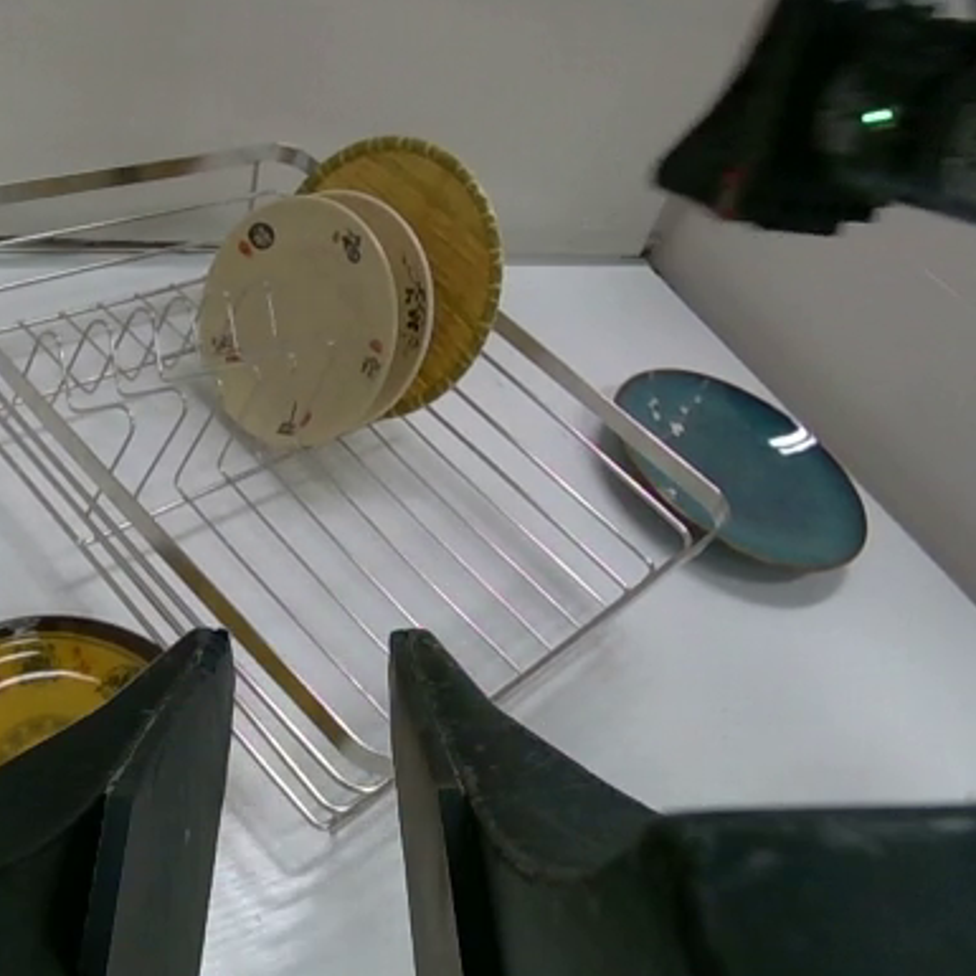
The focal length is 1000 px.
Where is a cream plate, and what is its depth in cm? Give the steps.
Location: (300, 305)
Endpoints: (297, 199), (297, 444)
Size in pixels = 444 - 199 = 245 px
Real size ~ 14.8 cm
Depth = focal length * real size / size in pixels = 1000 * 14.8 / 245 = 60.4 cm
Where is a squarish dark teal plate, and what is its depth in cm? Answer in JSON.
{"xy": [789, 495], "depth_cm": 77.3}
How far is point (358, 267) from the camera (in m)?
0.579
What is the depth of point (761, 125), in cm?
38.1
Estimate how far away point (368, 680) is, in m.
0.544
